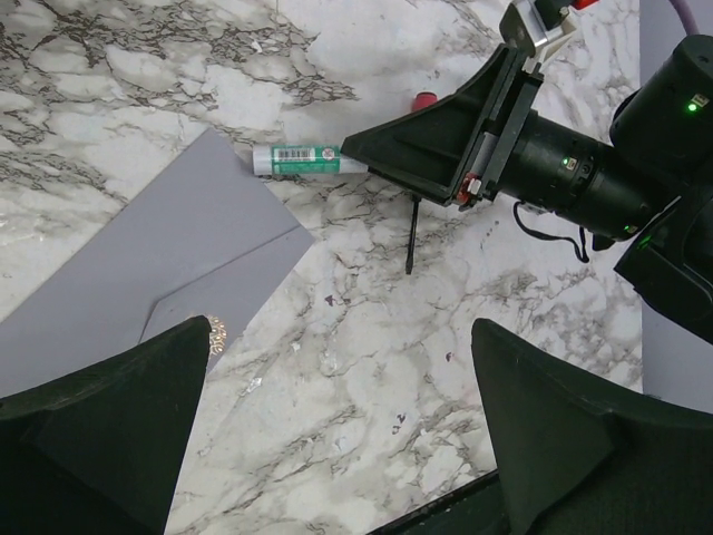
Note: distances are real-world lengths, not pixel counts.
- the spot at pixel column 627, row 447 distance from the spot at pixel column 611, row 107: 70.7 centimeters
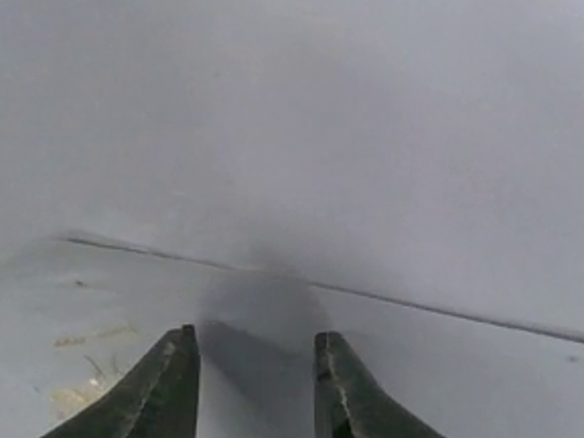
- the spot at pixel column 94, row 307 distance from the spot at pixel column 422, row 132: 7.5 centimeters
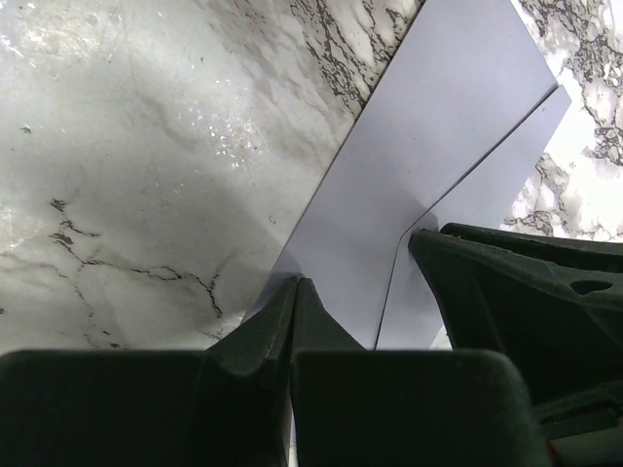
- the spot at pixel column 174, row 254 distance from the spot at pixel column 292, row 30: 8.4 centimeters
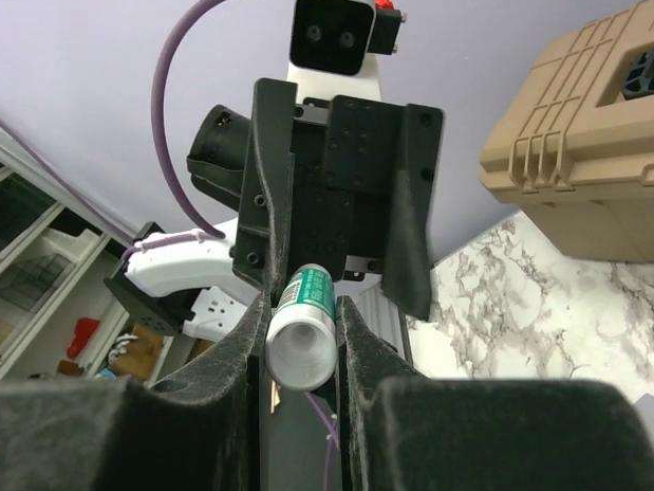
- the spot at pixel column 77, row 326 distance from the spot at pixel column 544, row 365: 242.4 centimeters
